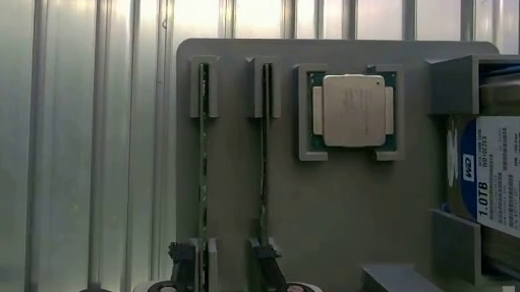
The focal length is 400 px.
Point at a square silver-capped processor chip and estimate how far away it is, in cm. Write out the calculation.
Position in the image: (352, 98)
Endpoints: (354, 74), (354, 147)
Span in the image = 147 - 74 = 73 px
Real span ≈ 4.3 cm
Depth = focal length × real span / span in the image = 400 × 4.3 / 73 = 23.6 cm
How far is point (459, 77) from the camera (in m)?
0.225
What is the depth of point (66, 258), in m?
0.251
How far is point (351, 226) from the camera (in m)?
0.250
